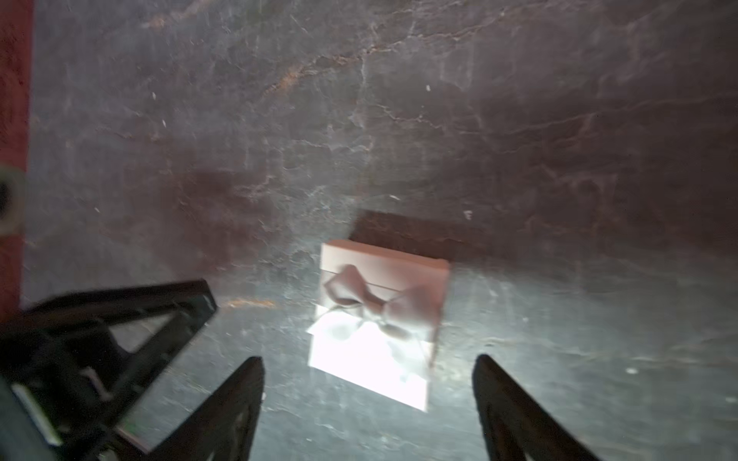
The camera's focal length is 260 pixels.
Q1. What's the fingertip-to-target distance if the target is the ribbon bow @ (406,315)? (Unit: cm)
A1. roughly 4.9cm

